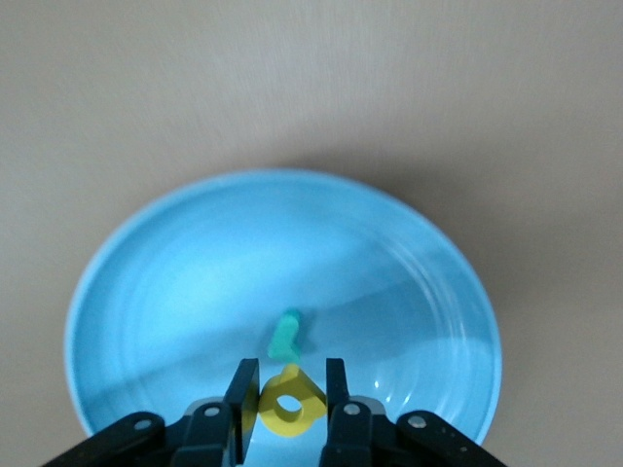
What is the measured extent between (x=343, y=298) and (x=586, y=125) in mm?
132

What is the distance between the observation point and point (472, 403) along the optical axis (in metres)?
0.177

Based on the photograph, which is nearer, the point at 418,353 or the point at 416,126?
the point at 416,126

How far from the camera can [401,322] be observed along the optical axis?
0.181 m

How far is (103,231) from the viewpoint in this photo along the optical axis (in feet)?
0.589

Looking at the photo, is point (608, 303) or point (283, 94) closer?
point (283, 94)

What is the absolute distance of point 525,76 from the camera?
0.518ft

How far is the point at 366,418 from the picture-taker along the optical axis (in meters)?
0.114

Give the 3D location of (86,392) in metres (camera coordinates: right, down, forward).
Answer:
(-0.108, 0.073, 0.177)

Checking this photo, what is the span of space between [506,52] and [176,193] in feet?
0.511

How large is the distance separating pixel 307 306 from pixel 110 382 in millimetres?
104

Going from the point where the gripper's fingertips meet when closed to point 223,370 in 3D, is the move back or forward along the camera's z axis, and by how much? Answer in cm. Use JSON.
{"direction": "forward", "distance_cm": 2.8}

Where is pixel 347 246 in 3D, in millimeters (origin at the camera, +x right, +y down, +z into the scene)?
(15, 4, 172)

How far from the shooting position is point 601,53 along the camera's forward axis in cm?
15.5

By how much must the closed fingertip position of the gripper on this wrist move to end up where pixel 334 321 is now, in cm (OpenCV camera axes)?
(2.0, -2.2, 1.9)

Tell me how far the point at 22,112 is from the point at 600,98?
251 millimetres

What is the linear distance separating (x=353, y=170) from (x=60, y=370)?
18.7 centimetres

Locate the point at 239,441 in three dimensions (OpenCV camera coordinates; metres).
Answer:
(-0.025, 0.069, 0.127)

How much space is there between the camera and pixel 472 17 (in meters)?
0.152

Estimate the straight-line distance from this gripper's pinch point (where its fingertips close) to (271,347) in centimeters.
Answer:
2.0

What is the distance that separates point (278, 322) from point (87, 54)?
0.145 metres

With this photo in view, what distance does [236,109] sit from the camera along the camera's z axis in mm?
164

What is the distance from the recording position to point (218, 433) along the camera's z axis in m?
0.104

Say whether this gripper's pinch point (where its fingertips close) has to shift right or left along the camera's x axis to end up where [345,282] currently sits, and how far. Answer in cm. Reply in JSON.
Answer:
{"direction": "right", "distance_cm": 2.5}
